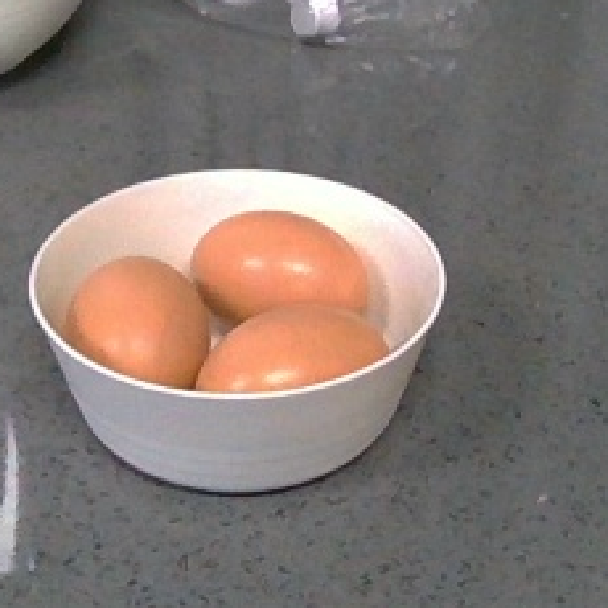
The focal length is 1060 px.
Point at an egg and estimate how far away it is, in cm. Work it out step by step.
Pixel: (289, 347)
Edge pixels: (208, 361), (375, 333)
Span in pixels = sqrt((375 - 208)^2 + (361 - 333)^2) = 169 px
Actual span: about 4.6 cm
Distance from the camera = focal length * actual span / span in pixels = 1060 * 4.6 / 169 = 28.9 cm
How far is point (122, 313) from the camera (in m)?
0.294
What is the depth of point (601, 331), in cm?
35.7
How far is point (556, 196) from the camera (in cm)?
44.0
